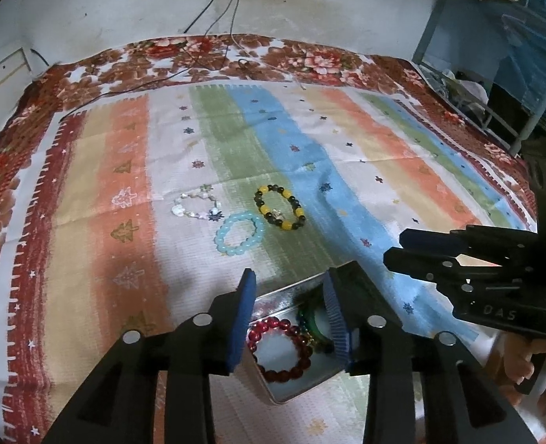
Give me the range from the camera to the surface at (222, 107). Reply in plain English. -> 53.6 centimetres from the camera.
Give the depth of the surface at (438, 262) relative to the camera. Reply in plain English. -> I'd say 12.6 centimetres.
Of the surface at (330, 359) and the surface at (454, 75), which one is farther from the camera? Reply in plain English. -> The surface at (454, 75) is more distant.
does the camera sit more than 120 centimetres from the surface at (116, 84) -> no
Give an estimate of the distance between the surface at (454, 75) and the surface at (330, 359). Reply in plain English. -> It's about 205.5 centimetres.
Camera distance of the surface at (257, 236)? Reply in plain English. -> Roughly 32.4 centimetres from the viewpoint.
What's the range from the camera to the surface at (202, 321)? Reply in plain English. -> About 8.3 centimetres.
